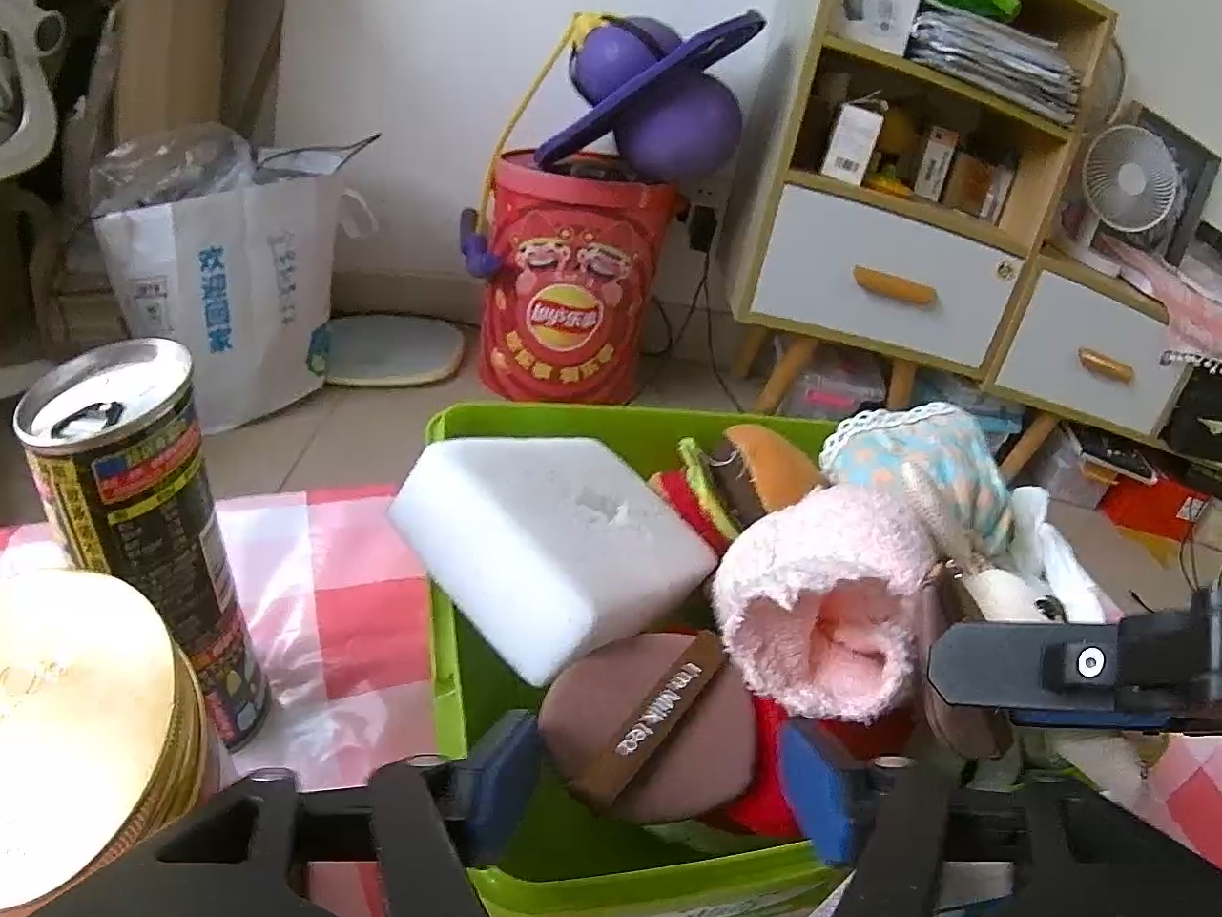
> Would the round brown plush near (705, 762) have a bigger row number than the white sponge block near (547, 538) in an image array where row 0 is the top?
Yes
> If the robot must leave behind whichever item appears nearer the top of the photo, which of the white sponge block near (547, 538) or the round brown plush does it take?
The round brown plush
